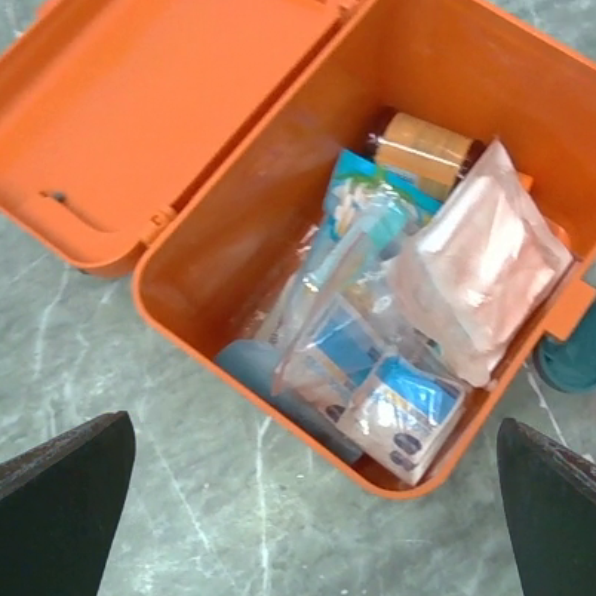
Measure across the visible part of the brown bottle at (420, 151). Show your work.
True size ≈ 3.6 cm
Edge pixels: (407, 179), (434, 124)
Size in pixels = √((434 − 407)² + (179 − 124)²) = 61 px
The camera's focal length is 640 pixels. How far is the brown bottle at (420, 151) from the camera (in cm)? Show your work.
Distance from the camera = focal length × true size / size in pixels = 640 × 3.6 / 61 = 37.8 cm
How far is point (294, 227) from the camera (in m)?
0.390
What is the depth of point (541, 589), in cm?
11.6
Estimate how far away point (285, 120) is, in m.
0.302
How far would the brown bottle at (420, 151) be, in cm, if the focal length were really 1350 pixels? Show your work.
Distance from the camera = focal length × true size / size in pixels = 1350 × 3.6 / 61 = 79.7 cm
